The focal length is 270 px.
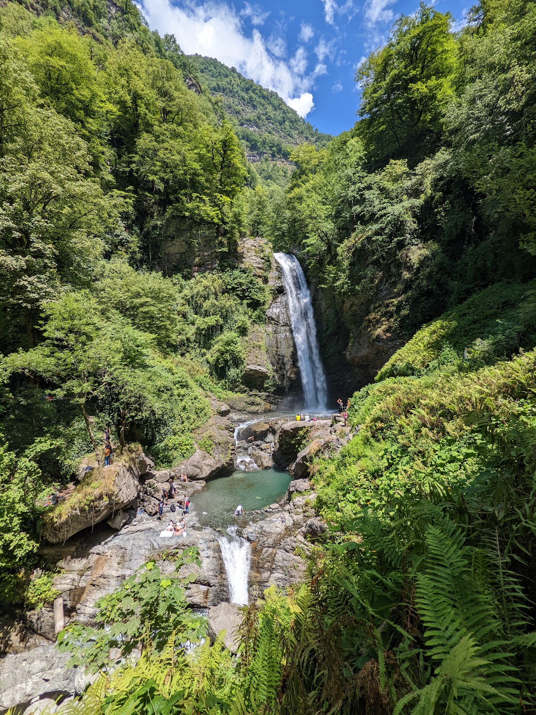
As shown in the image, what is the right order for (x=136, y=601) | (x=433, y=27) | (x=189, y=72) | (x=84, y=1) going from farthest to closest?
(x=189, y=72) → (x=84, y=1) → (x=433, y=27) → (x=136, y=601)

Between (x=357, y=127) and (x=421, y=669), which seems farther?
(x=357, y=127)

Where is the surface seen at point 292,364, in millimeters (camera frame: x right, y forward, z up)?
(2064, 22797, -587)

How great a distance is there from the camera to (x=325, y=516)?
6957 millimetres

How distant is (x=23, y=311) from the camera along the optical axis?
10.1m

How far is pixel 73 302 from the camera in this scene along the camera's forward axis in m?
8.84

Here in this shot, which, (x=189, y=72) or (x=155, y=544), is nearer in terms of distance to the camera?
(x=155, y=544)

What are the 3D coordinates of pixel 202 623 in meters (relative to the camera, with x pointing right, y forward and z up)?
(-0.73, 3.00, -2.96)

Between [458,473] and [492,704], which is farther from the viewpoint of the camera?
[458,473]

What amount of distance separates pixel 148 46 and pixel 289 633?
55.2 metres

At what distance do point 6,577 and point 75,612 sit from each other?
2000mm

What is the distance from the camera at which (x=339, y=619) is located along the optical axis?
1748 millimetres

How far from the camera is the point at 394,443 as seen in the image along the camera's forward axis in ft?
22.4

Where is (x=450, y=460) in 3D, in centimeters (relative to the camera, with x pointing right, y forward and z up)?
(357, 528, -202)

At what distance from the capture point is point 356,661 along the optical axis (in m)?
1.46

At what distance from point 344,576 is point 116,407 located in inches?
490

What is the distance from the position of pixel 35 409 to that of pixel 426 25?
29357 mm

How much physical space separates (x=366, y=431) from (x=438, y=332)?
5565 mm

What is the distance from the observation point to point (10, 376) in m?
10.2

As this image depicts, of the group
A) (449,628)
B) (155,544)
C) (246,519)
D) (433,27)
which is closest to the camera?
(449,628)

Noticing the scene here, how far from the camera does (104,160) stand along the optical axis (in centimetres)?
2098

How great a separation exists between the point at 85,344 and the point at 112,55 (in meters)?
32.7

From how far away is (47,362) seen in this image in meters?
8.15
